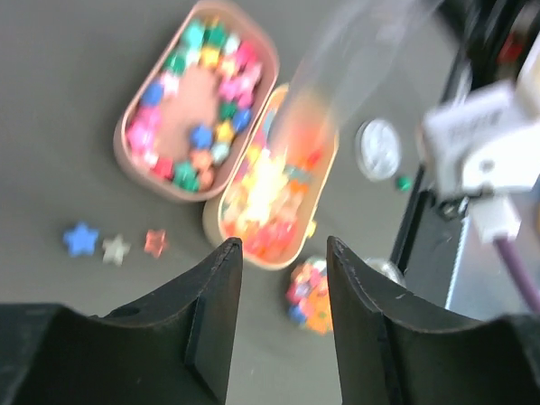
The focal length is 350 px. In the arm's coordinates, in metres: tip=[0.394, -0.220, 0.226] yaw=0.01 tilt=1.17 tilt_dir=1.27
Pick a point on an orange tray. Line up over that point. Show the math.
Orange tray: pixel (209, 224)
Where the gripper would land: (153, 258)
Error right in the image: about 0.043 m
Error up in the image: about 0.032 m
Image right, in the arm's axes = (cos(yaw), sin(yaw)) = (cos(0.01), sin(0.01)) = (1.000, 0.010)
Image up, in the arm's axes = (-sin(yaw), cos(yaw)) = (-0.010, 1.000)
Move = error right * image right + error up * image up = 0.043 * (1.000, 0.010) + 0.032 * (-0.010, 1.000) = (0.043, 0.032) m
New position = tip + move = (0.394, -0.220) + (0.043, 0.032) = (0.437, -0.188) m
Distance to move = sqrt(0.043^2 + 0.032^2) = 0.054 m
Already lined up (within 0.02 m)? 0.054 >= 0.02, so no
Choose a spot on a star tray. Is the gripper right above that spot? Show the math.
Star tray: pixel (197, 101)
Where the gripper would land: (153, 258)
Error right in the image: about 0.030 m
Error up in the image: about 0.154 m
Image right, in the arm's axes = (cos(yaw), sin(yaw)) = (cos(0.01), sin(0.01)) = (1.000, 0.010)
Image up, in the arm's axes = (-sin(yaw), cos(yaw)) = (-0.010, 1.000)
Move = error right * image right + error up * image up = 0.030 * (1.000, 0.010) + 0.154 * (-0.010, 1.000) = (0.028, 0.154) m
New position = tip + move = (0.394, -0.220) + (0.028, 0.154) = (0.422, -0.066) m
Distance to move = sqrt(0.028^2 + 0.154^2) = 0.157 m
Lined up (within 0.02 m)? 0.157 >= 0.02, so no
